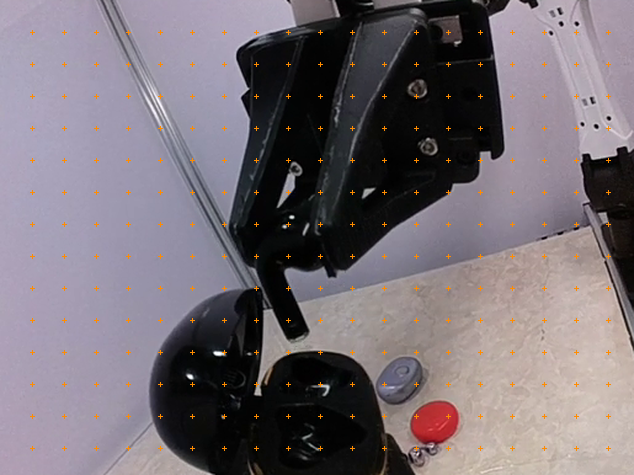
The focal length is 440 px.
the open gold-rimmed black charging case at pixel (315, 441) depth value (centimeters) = 6.9
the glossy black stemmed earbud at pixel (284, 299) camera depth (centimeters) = 10.7
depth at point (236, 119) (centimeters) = 86.7
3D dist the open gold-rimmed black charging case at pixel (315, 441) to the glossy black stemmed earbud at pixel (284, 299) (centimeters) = 4.3
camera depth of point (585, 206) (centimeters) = 66.1
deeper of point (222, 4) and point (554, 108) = point (222, 4)
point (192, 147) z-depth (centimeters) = 93.8
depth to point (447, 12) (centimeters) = 13.3
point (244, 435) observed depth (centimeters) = 7.4
